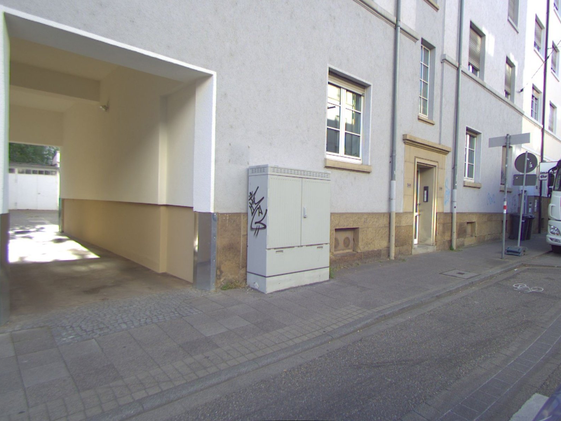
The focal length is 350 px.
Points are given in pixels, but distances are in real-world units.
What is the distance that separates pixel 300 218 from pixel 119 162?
4.77 metres

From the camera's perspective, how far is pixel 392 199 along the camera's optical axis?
819 cm

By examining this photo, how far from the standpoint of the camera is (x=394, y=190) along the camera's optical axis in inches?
320

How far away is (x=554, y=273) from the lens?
289 inches

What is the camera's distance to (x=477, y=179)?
12.2 m

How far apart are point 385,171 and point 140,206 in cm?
542

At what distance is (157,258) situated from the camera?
6.55 m

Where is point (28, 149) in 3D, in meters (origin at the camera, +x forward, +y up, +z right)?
(32.12, 5.27, -22.48)

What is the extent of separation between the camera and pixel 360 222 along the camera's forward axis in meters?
7.44

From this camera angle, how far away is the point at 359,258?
7.47 meters

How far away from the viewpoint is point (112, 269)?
6.46 meters

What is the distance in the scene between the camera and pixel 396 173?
8297 mm

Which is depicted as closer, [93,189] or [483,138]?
[93,189]

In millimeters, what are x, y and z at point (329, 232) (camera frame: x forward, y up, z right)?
(6794, -420, 966)

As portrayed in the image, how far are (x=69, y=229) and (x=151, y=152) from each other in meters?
7.72

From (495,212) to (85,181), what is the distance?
46.3 ft

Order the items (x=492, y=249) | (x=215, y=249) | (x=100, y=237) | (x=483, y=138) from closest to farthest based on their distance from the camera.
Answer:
(x=215, y=249) < (x=100, y=237) < (x=492, y=249) < (x=483, y=138)

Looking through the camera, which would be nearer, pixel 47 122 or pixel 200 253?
pixel 200 253

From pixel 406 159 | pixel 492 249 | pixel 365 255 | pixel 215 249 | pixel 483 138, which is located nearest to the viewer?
pixel 215 249

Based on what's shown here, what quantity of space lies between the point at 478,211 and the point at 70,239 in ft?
43.3

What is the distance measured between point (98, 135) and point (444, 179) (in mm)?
9670

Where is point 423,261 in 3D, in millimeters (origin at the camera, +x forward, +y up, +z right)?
(7879, -1124, 3291)
